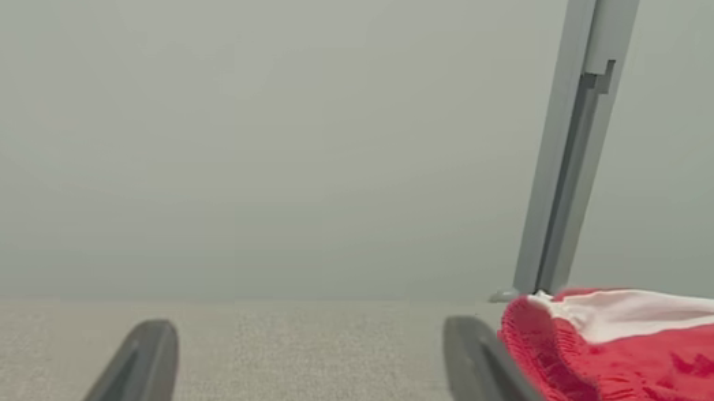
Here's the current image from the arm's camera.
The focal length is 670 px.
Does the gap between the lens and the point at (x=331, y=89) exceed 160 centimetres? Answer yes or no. No
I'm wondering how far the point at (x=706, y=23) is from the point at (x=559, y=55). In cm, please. 15.6
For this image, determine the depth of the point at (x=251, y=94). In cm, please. 67.7
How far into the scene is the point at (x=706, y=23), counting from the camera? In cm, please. 73.0
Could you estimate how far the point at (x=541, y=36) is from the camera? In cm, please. 71.0
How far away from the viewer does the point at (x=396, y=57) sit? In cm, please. 69.1
